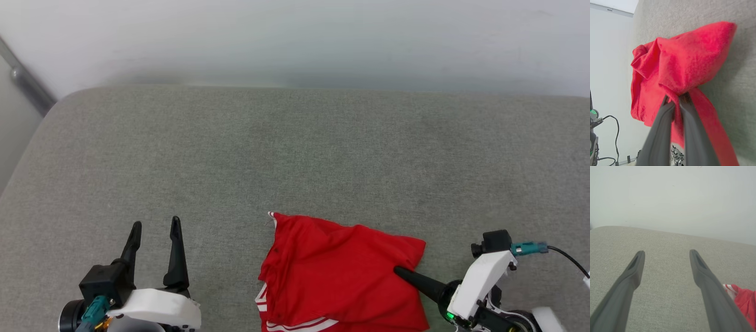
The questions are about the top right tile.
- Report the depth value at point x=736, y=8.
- Somewhere near 3.8 in.
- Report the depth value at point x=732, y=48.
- Somewhere near 4.0 in.
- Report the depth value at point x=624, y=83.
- Somewhere near 32.5 in.
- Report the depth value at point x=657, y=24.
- Somewhere near 9.4 in.
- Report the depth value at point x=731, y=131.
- Somewhere near 4.4 in.
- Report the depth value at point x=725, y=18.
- Somewhere near 4.1 in.
